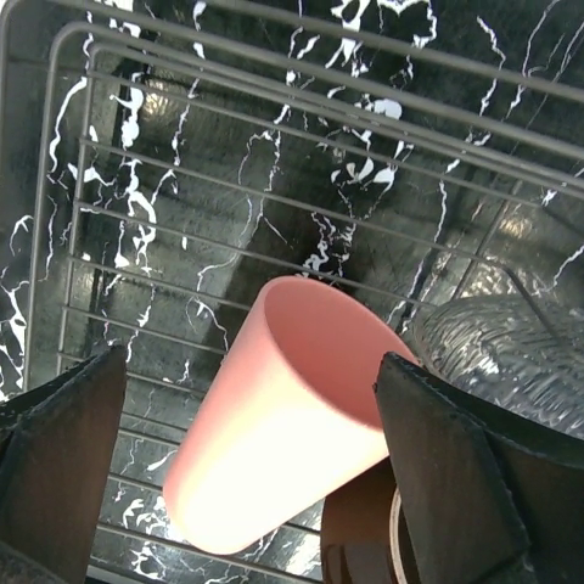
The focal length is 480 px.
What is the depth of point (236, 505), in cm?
20.8
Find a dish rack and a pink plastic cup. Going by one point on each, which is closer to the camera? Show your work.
Dish rack: pixel (336, 104), depth: about 22.2 cm
Pink plastic cup: pixel (287, 426), depth: about 17.3 cm
Compare the depths: 17.3 < 22.2
Closer: pink plastic cup
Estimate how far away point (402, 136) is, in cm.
22.4
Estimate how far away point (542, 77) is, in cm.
20.8
